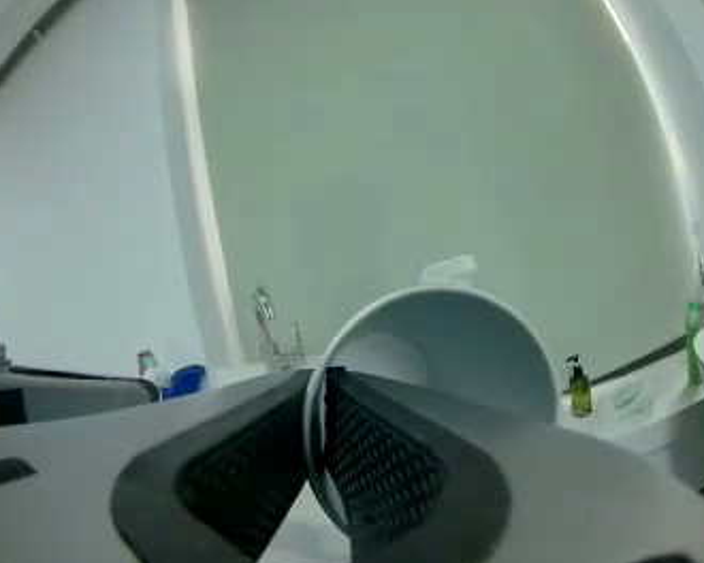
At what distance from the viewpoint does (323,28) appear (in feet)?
2.95

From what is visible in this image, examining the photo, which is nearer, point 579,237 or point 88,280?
point 579,237

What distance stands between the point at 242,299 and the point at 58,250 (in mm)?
866

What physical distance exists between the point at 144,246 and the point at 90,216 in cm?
33.2

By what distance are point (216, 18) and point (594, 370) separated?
6.229 ft

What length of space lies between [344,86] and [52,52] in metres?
1.67

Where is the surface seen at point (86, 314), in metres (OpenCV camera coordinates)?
(-1.016, 0.175, 1.030)

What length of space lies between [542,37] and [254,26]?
105.3 cm

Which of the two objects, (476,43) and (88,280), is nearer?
(476,43)

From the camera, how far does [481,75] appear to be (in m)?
0.84

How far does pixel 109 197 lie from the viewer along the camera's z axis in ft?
3.11

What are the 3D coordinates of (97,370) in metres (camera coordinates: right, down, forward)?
(-0.971, 0.391, 1.047)

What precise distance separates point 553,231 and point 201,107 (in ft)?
4.27

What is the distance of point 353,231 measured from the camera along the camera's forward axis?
0.98 meters

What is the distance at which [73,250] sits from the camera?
40.14 inches

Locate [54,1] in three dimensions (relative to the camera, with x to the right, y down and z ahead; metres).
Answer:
(-1.617, -1.427, 0.870)

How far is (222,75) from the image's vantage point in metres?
0.99

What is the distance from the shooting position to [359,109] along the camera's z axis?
0.92m

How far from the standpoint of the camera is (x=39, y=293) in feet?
3.62

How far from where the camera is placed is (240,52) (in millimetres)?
966
